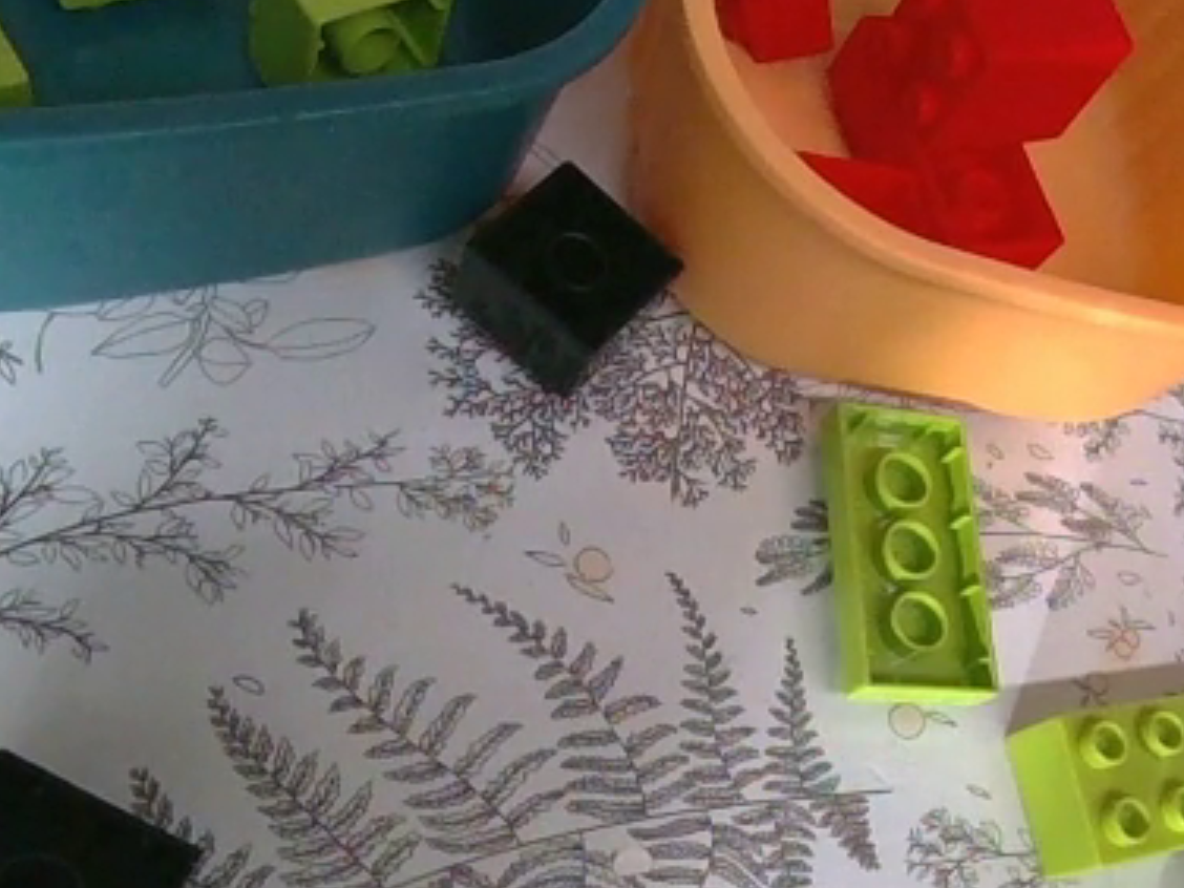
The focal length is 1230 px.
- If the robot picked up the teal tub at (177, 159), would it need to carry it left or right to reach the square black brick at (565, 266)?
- right
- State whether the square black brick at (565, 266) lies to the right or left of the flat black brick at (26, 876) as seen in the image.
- right
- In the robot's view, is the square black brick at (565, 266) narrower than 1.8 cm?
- no
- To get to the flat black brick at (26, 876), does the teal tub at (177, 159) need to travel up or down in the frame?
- down
